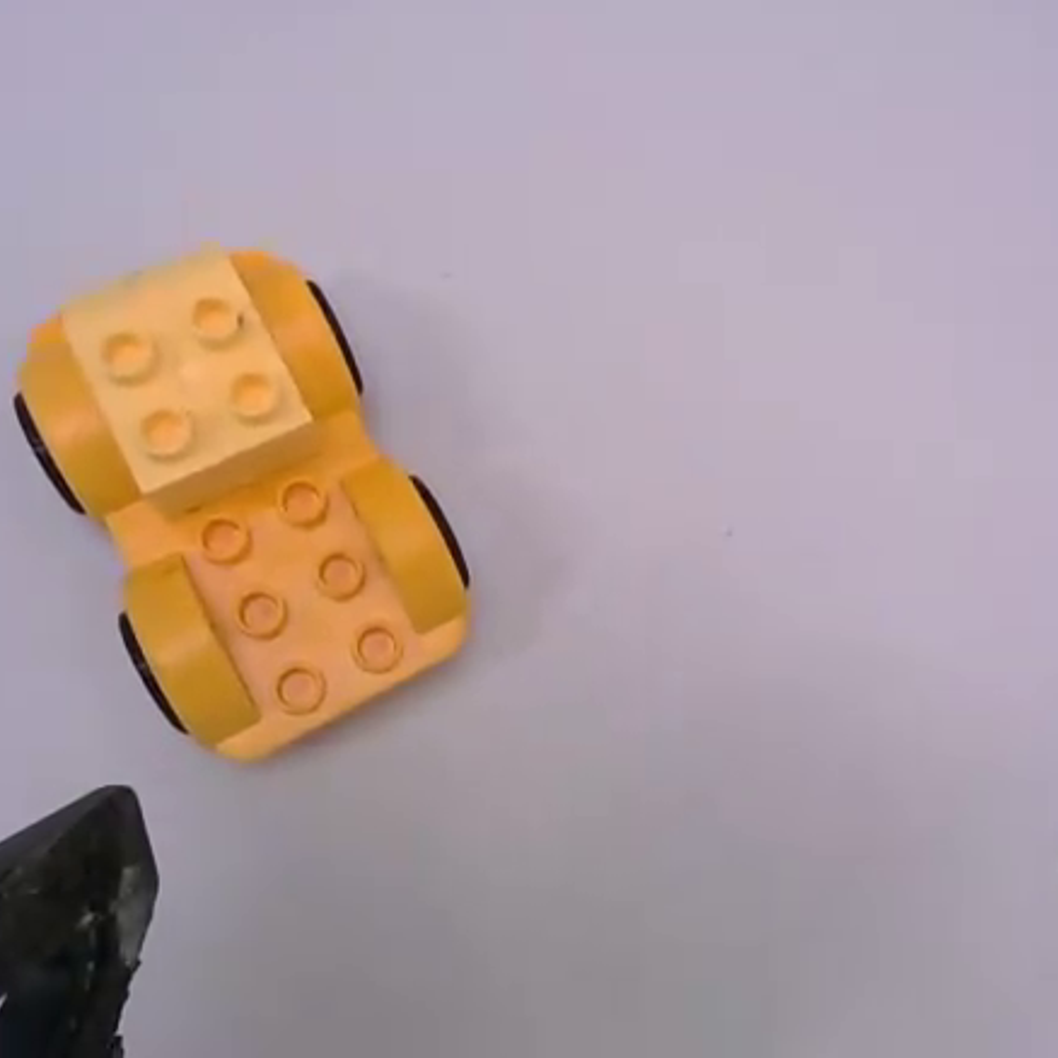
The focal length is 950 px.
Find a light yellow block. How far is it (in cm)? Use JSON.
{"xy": [196, 392], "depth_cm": 16.7}
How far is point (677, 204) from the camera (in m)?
0.247
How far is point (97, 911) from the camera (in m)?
0.086
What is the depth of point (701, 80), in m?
0.259
